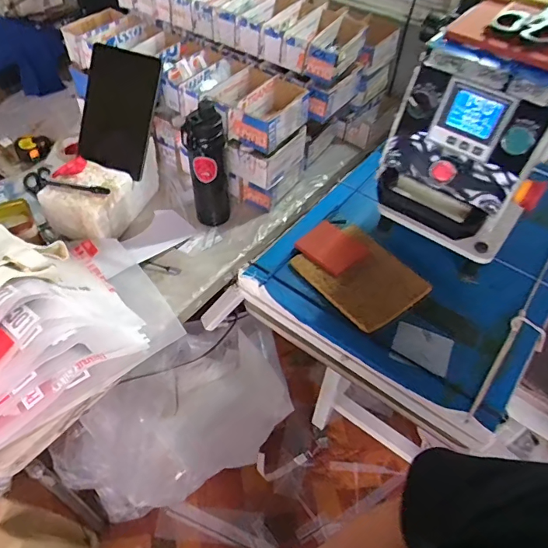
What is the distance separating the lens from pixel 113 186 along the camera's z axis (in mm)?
910

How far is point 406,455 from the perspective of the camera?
123.5 centimetres

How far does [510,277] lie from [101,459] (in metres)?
1.080

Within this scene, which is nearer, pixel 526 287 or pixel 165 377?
pixel 526 287

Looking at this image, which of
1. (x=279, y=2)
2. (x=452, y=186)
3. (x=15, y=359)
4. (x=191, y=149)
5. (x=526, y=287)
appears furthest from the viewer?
(x=279, y=2)

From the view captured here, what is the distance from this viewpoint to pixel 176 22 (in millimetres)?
1073

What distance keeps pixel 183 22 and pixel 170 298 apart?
0.668 meters

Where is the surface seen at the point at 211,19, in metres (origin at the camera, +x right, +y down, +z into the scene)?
(-0.143, -0.572, 1.012)

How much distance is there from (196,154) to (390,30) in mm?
623

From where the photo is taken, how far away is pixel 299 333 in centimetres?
67.8

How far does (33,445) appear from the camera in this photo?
70.4cm

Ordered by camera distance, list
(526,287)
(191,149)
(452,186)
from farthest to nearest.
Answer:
(191,149)
(526,287)
(452,186)

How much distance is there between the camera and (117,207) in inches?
36.60

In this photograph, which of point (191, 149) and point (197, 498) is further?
point (197, 498)

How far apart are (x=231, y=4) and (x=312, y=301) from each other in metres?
0.726

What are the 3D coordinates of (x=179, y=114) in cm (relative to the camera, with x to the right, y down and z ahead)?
(-21.2, -35.7, 100.5)

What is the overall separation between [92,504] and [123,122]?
105.4 centimetres

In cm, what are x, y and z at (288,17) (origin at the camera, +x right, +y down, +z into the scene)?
(3.3, -59.2, 104.1)

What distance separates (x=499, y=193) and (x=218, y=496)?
3.833 feet

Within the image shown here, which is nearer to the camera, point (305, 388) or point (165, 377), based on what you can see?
point (165, 377)

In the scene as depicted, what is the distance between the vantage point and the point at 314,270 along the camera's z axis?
0.693 m

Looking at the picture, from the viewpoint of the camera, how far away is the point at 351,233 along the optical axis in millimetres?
737

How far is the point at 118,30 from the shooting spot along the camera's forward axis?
43.30 inches
